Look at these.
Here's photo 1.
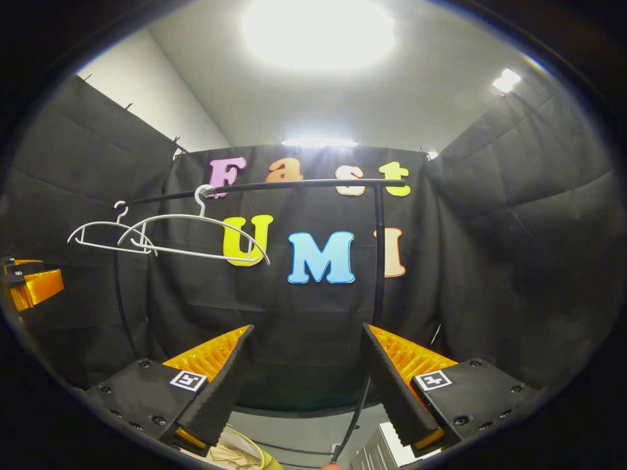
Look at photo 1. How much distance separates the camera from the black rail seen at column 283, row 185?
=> 45.0 cm
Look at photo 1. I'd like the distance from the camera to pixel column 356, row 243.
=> 109.2 cm
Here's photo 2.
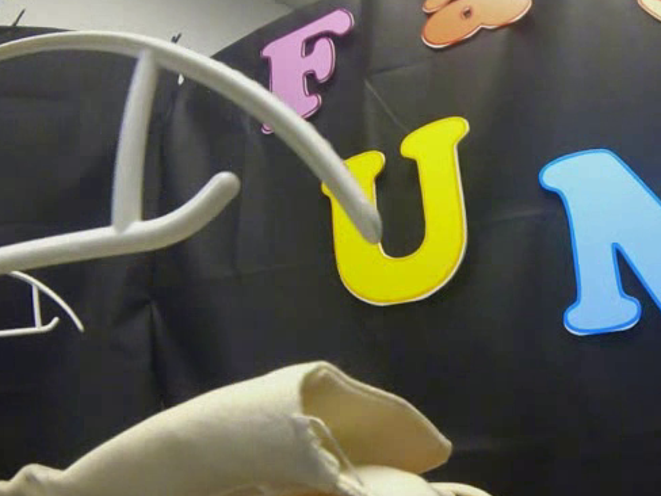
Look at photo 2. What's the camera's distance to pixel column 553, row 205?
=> 56.4 cm
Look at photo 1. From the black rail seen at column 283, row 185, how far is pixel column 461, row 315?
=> 100.9 cm
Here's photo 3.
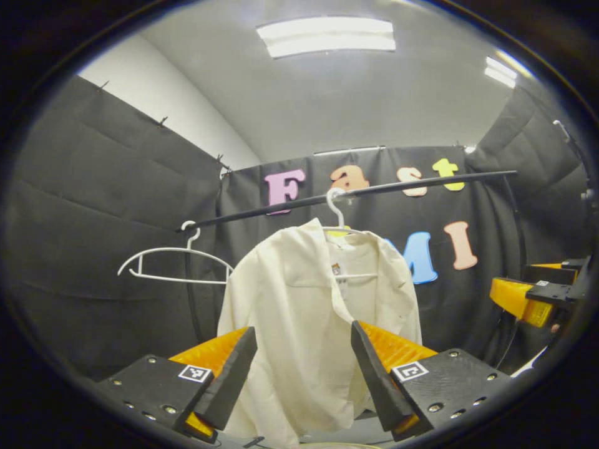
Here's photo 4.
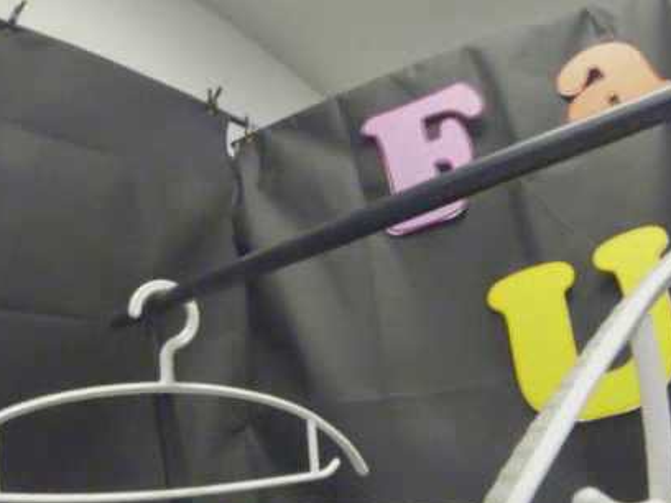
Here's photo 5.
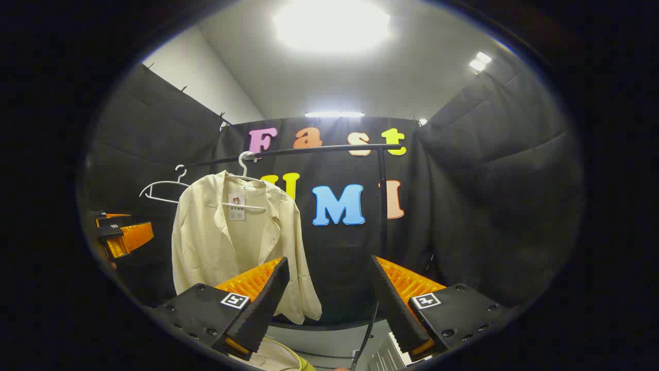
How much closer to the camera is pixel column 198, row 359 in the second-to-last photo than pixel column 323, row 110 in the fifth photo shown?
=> 184.9 cm
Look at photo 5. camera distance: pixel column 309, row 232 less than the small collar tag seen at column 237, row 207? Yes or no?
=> no
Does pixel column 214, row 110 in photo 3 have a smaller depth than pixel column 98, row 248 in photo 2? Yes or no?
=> no
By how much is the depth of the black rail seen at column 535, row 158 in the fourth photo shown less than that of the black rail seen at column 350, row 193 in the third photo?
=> 14.8 cm
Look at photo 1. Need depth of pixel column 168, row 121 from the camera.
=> 159.9 cm
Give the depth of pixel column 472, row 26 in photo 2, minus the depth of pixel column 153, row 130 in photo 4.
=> -48.2 cm
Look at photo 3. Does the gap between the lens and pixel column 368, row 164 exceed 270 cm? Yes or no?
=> no
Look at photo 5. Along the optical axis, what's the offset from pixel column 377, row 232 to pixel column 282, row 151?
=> -56.3 cm
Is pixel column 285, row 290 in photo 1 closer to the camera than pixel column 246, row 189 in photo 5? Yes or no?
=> no
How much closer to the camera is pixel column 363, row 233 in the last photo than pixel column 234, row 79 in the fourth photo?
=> 96.3 cm
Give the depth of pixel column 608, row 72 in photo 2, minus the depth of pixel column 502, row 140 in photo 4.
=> -49.4 cm
